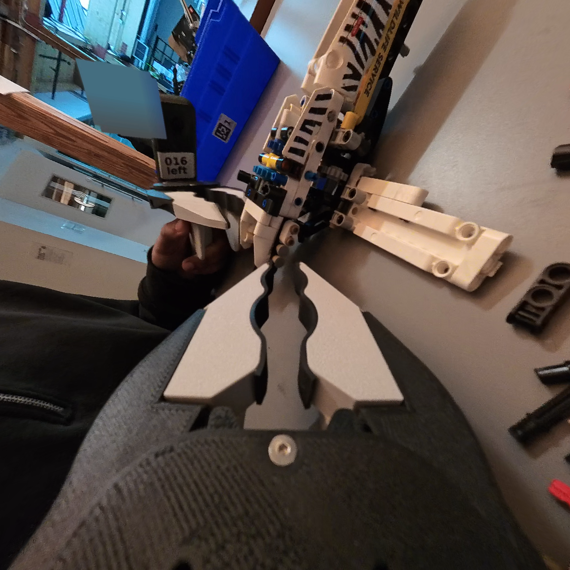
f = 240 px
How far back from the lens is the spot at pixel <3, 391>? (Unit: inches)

7.5

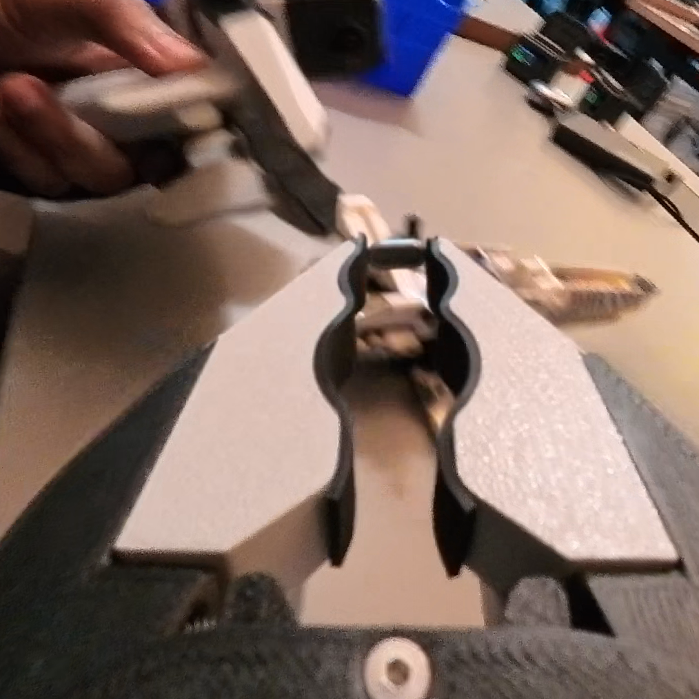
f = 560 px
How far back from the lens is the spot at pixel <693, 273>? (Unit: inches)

19.0

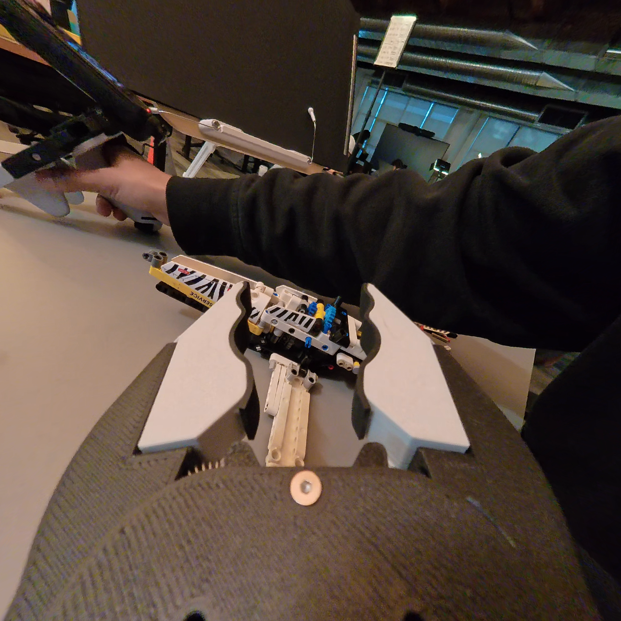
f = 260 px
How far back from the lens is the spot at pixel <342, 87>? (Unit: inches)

20.9

